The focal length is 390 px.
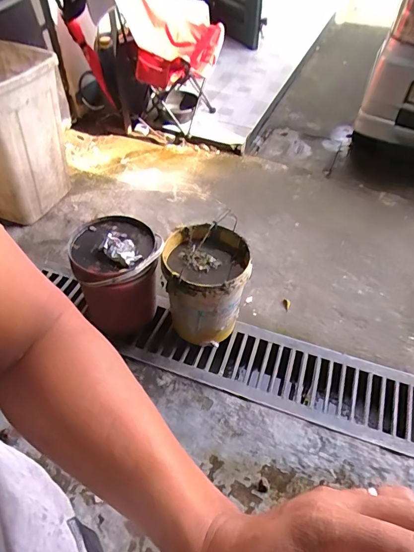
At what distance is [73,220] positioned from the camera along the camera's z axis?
220.2 cm

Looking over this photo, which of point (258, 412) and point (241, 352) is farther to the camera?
point (241, 352)

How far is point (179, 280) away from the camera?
50.50 inches

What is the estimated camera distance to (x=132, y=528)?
1.119 m

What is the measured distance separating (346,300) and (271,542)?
5.426ft

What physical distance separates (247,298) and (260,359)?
0.268m

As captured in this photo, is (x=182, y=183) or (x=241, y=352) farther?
(x=182, y=183)

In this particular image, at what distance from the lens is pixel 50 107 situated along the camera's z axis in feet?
6.627

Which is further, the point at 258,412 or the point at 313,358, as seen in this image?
the point at 313,358

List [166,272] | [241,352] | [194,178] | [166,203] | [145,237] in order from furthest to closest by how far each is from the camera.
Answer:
1. [194,178]
2. [166,203]
3. [241,352]
4. [145,237]
5. [166,272]

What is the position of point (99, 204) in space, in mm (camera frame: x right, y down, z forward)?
(-628, -416, 2304)

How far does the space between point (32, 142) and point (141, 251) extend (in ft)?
3.182

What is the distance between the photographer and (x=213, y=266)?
4.619 ft

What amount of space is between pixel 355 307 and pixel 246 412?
2.326 ft

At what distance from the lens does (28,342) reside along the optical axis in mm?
303

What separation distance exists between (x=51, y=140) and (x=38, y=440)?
2113 mm

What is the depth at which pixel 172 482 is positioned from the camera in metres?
0.265

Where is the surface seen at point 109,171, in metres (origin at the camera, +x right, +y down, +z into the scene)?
(-0.664, -0.711, 2.686)

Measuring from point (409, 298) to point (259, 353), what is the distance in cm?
73.7

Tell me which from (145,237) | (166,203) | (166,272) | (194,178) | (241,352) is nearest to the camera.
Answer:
(166,272)

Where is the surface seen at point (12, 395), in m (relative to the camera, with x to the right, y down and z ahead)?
(-0.151, 0.093, 0.306)

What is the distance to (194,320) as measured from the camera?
4.724 ft

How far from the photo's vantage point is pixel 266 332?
1606 mm
